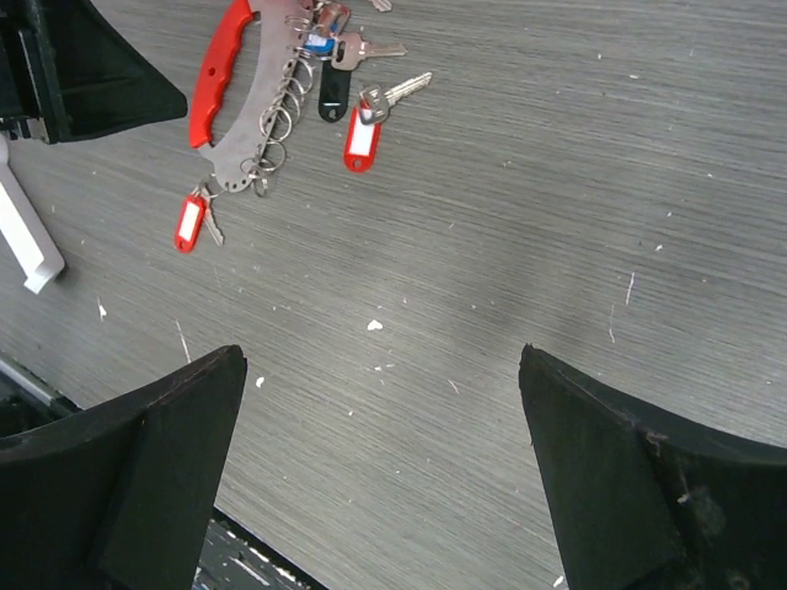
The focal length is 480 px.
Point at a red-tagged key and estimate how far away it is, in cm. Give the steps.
Location: (362, 135)
Endpoints: (346, 138), (377, 144)
Size in the image = sqrt((377 - 346)^2 + (144 - 138)^2) = 32 px
Actual size ≈ 2.2 cm
Distance = focal length * actual size / size in the image = 480 * 2.2 / 32 = 33.0 cm
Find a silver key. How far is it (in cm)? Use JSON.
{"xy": [351, 49], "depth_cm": 31.9}
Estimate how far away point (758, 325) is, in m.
0.230
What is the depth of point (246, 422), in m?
0.368
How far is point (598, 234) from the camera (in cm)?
26.0
